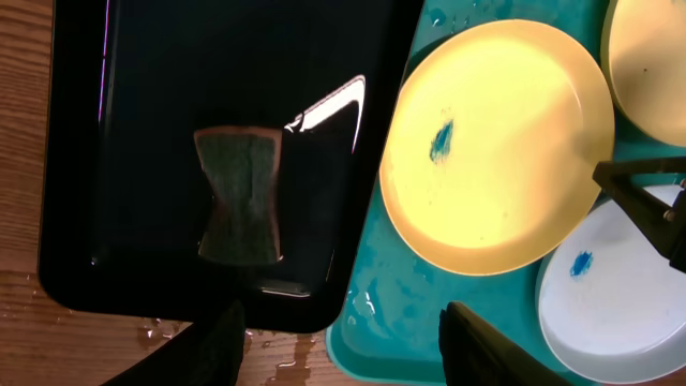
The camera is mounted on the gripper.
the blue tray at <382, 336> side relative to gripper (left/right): right
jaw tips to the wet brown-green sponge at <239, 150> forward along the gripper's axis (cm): 13.4
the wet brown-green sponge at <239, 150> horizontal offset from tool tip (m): left 0.065
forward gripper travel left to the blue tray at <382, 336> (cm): 14.7
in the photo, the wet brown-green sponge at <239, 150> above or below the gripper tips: above
